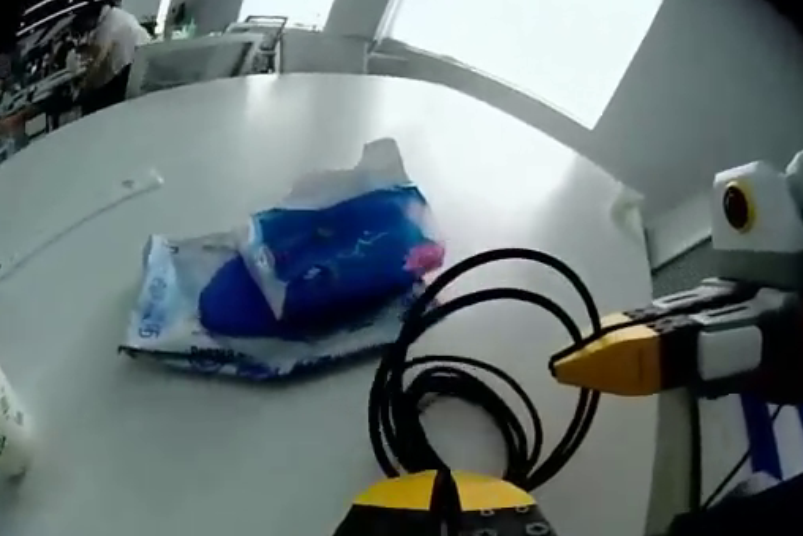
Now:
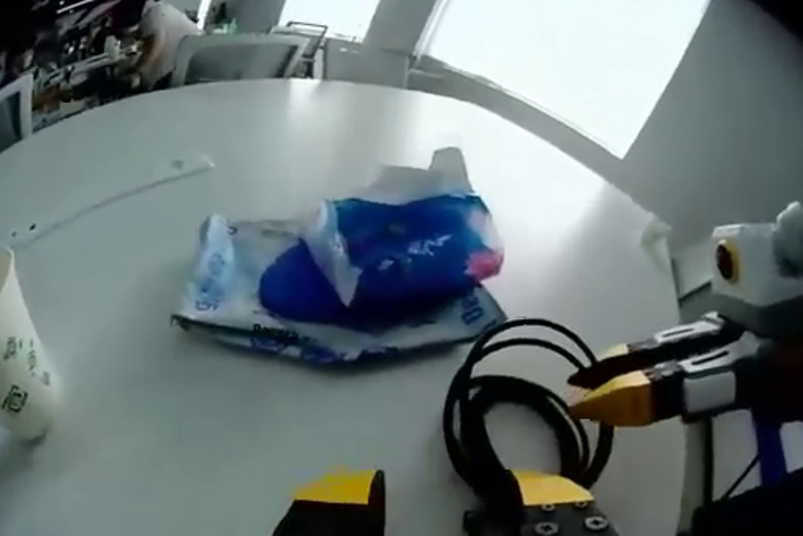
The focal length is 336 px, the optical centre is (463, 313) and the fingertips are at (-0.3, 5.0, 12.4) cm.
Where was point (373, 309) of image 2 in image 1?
[306, 318]
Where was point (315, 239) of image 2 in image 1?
[247, 252]
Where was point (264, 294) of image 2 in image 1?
[204, 314]
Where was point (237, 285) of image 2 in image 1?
[179, 306]
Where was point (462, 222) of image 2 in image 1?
[400, 215]
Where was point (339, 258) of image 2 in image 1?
[264, 272]
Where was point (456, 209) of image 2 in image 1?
[393, 202]
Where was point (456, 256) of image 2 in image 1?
[392, 253]
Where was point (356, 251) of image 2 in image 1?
[282, 263]
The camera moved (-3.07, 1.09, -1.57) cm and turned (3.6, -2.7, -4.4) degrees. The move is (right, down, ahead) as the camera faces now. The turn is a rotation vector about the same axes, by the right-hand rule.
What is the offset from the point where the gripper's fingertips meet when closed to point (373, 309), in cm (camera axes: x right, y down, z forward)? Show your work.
Same point in image 1: (306, 318)
Lens distortion: too large to triangulate
Depth ≈ 22.5 cm
Right of the camera ≈ -6.2 cm
Down from the camera ≈ -0.3 cm
From the fingertips = (right, down, depth) − fingertips = (-6.2, -0.3, 22.5) − (-0.3, 5.0, 12.4) = (-5.9, -5.3, 10.1) cm
Between the fingers? no
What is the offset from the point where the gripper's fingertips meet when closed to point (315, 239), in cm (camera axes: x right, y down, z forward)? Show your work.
Same point in image 1: (247, 252)
Lens distortion: too large to triangulate
Depth ≈ 20.5 cm
Right of the camera ≈ -9.9 cm
Down from the camera ≈ -4.9 cm
From the fingertips = (right, down, depth) − fingertips = (-9.9, -4.9, 20.5) − (-0.3, 5.0, 12.4) = (-9.6, -9.9, 8.1) cm
Between the fingers? no
